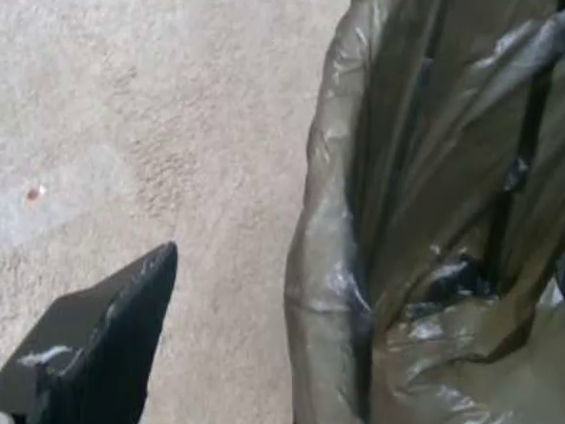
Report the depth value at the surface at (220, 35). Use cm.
~46.6 cm
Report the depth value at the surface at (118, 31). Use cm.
~46.3 cm
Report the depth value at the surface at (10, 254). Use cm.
~36.6 cm
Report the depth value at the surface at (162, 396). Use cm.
~32.7 cm
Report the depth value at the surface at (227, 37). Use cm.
~46.5 cm
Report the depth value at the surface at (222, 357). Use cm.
~34.2 cm
